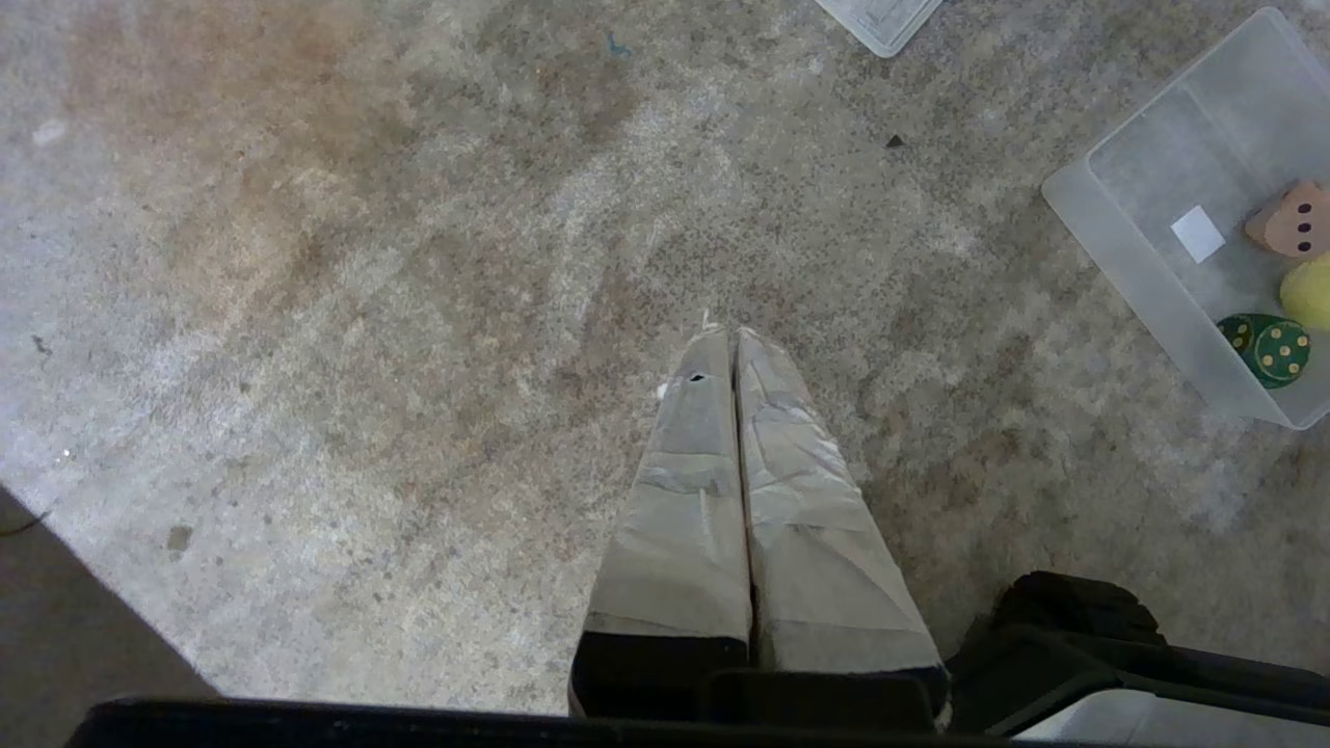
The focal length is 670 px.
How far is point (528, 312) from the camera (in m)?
0.56
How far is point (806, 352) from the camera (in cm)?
56.6
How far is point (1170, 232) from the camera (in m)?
0.57
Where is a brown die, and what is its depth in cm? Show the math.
Position in the image: (1291, 226)
Endpoints: (1279, 202), (1319, 255)
Size in the image = √((1319 − 1279)² + (255 − 202)²) = 66 px
Real size ≈ 5.2 cm
Depth = focal length × real size ÷ size in the image = 670 × 5.2 ÷ 66 = 52.8 cm
